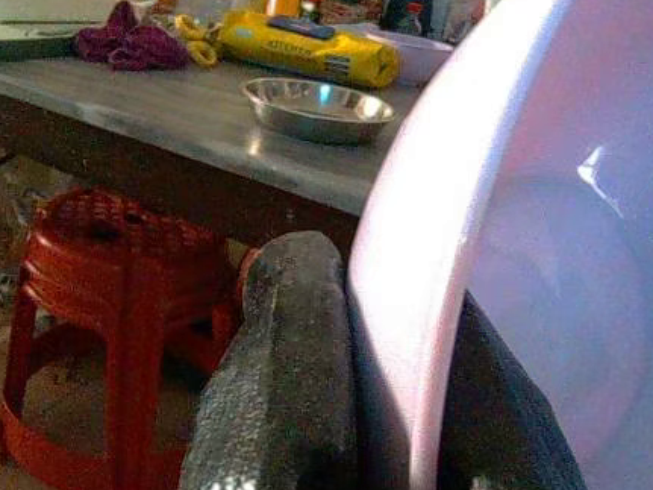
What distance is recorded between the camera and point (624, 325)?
14.7 cm

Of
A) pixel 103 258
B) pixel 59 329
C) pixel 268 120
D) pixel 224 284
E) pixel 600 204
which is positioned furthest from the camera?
pixel 59 329

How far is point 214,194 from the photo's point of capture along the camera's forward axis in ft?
1.80

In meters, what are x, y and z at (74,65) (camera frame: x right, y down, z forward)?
(-0.288, -0.205, 0.677)

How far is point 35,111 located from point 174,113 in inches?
6.06

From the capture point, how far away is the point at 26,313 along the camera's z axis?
0.90 metres

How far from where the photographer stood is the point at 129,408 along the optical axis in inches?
33.73

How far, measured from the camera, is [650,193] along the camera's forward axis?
0.14 metres

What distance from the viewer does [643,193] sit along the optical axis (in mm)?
141

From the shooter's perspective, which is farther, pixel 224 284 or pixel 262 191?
pixel 224 284

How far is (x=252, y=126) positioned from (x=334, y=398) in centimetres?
53.8

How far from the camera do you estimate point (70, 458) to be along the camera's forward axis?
0.89 meters

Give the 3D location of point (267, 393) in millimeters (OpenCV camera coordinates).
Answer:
(-6, 14, 60)

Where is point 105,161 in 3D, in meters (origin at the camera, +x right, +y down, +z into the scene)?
(-0.218, -0.082, 0.588)

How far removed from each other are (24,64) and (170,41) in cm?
17.7

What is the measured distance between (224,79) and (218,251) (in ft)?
0.88

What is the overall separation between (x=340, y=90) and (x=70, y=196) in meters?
0.51

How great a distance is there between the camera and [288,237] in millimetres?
95

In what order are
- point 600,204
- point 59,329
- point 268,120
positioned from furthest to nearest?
point 59,329 → point 268,120 → point 600,204

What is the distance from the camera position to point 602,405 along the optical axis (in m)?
0.15

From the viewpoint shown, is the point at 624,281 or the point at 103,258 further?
the point at 103,258

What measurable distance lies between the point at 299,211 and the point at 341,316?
0.45 m

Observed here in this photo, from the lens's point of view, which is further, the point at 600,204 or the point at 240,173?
the point at 240,173
